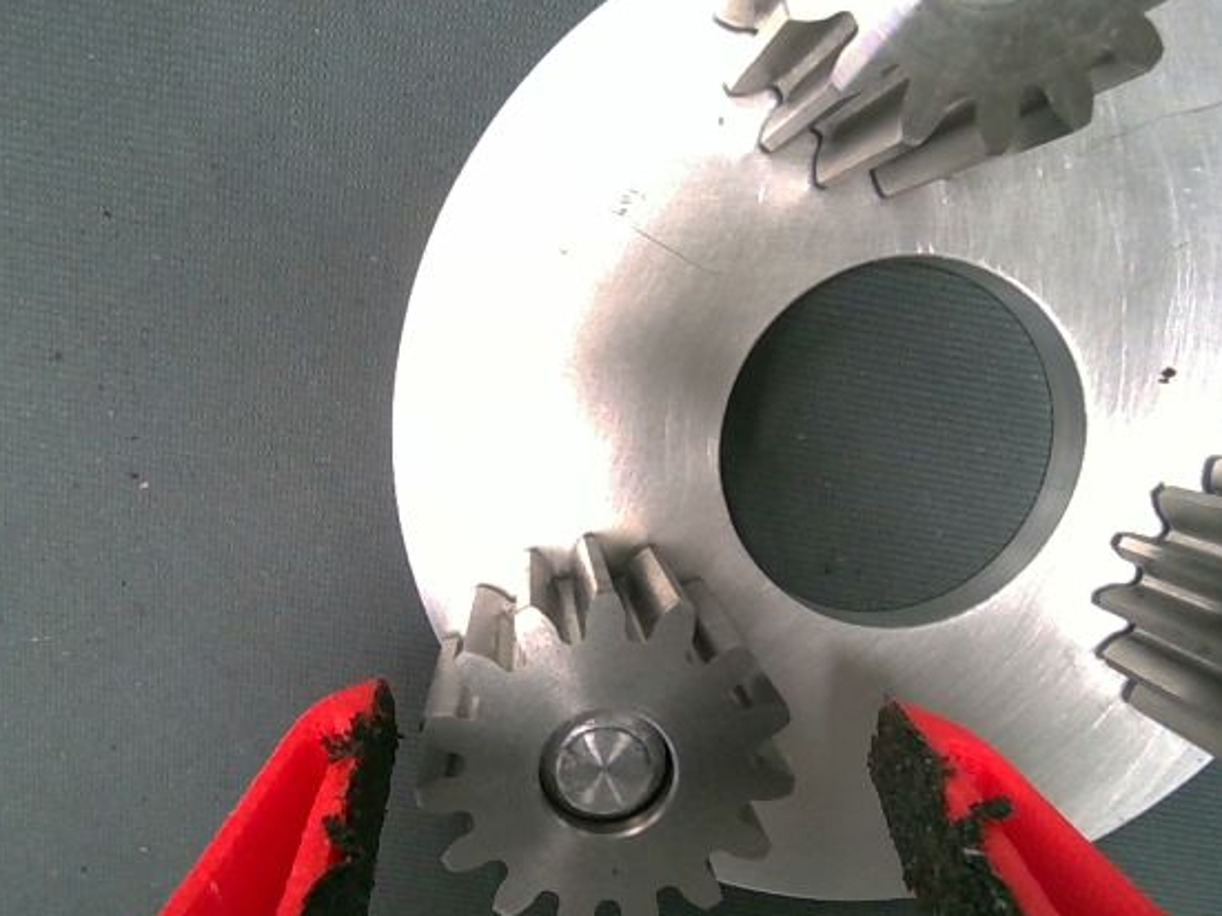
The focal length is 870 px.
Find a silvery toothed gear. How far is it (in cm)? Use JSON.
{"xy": [602, 719], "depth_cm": 9.3}
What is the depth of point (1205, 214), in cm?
11.0
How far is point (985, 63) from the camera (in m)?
0.080
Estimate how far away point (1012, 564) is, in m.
0.122
